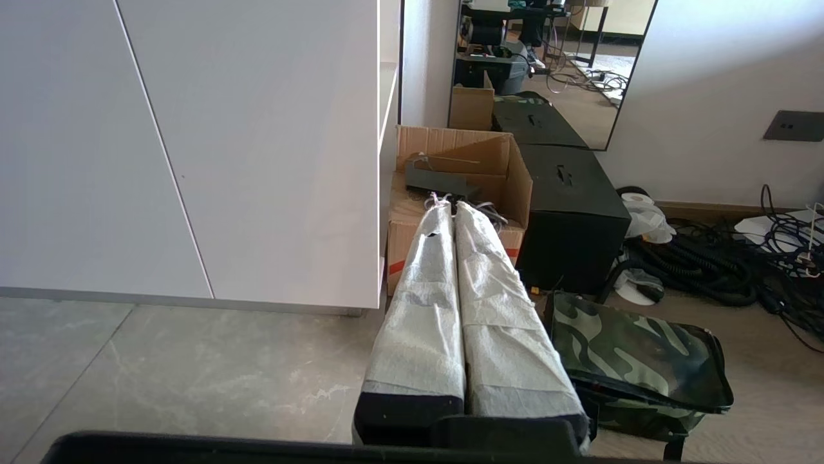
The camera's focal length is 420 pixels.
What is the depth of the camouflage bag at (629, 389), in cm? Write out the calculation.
Physical span ~ 22.6 cm
Edges: (619, 431), (649, 317)
Span in the image = sqrt((649 - 619)**2 + (431 - 317)**2) = 118 px
Distance from the camera = focal length * physical span / span in the image = 420 * 22.6 / 118 = 80.4 cm
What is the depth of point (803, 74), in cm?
115.4
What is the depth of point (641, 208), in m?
1.26
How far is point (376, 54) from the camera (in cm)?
58.3
